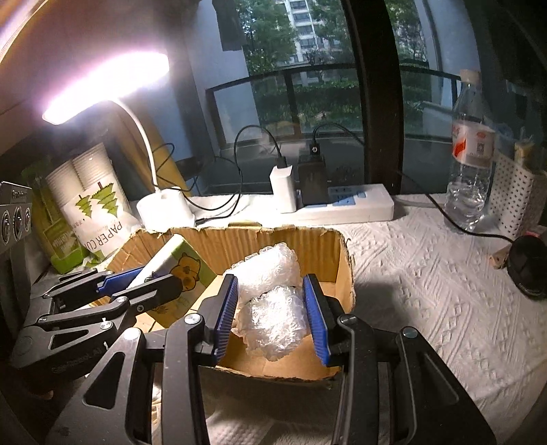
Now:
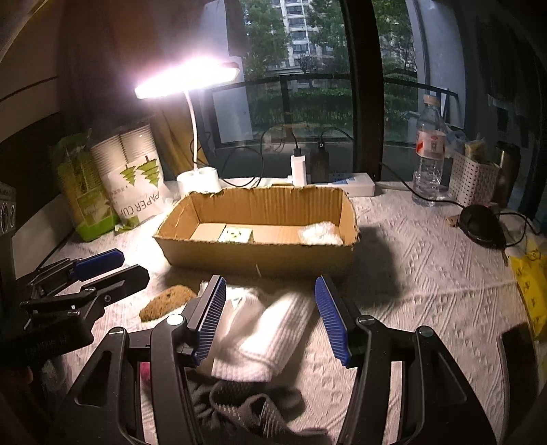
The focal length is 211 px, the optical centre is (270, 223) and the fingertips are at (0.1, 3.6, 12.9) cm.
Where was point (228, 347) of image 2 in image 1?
out of view
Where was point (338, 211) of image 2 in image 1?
[334, 262]
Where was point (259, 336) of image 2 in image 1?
out of view
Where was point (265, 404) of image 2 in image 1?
out of view
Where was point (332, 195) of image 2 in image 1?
[323, 239]
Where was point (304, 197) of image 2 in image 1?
[278, 241]
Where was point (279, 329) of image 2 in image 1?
out of view
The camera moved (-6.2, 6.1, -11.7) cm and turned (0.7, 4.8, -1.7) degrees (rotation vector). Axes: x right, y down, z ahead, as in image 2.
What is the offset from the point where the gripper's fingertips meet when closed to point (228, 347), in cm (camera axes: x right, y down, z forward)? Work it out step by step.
In image 1: out of view, so can't triangulate
Estimated depth ≈ 15.2 cm
Right of the camera ≈ -3.4 cm
Down from the camera ≈ 10.3 cm
Offset = (right, down, depth) − fingertips = (-3.4, 10.3, 15.2) − (0.1, 3.6, 12.9) = (-3.5, 6.7, 2.3) cm
Would closing now pinch that exact spot? no
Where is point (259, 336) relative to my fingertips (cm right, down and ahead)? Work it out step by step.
In image 1: out of view, so can't triangulate
Estimated depth ≈ 16.6 cm
Right of the camera ≈ -0.9 cm
Down from the camera ≈ 9.9 cm
Offset = (right, down, depth) − fingertips = (-0.9, 9.9, 16.6) − (0.1, 3.6, 12.9) = (-1.0, 6.3, 3.7) cm
Would closing now pinch that exact spot? no
